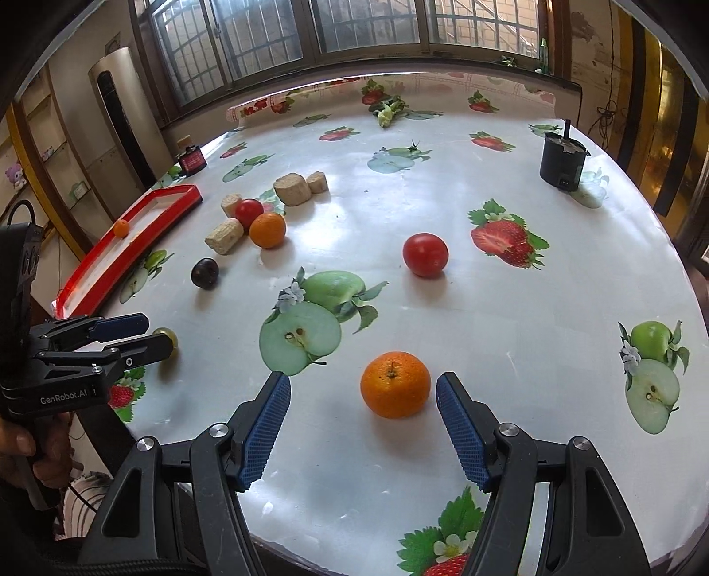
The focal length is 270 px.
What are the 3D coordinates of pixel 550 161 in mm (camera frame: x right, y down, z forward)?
(232, -176, 240)

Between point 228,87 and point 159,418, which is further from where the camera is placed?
point 228,87

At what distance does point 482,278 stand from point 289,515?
20.0 centimetres

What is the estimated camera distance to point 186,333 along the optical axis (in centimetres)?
19.8

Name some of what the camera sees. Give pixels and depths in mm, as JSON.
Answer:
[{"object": "orange", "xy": [395, 383], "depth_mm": 124}, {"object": "black pot", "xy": [562, 166], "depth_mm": 230}]

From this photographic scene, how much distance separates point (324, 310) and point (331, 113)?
0.608 metres

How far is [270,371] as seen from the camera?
0.551 feet

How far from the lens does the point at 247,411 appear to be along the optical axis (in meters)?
0.084

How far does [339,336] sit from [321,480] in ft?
0.300

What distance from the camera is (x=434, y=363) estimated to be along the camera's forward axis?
0.156m

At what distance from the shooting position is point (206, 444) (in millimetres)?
66

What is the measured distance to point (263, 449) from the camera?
3.12 inches

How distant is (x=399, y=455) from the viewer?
0.126 meters

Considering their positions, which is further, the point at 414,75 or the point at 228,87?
the point at 228,87

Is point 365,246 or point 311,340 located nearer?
point 311,340

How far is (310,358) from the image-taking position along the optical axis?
0.557 ft

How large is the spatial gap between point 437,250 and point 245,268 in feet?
0.548

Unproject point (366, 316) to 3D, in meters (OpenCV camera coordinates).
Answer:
(0.003, 0.008, 0.184)
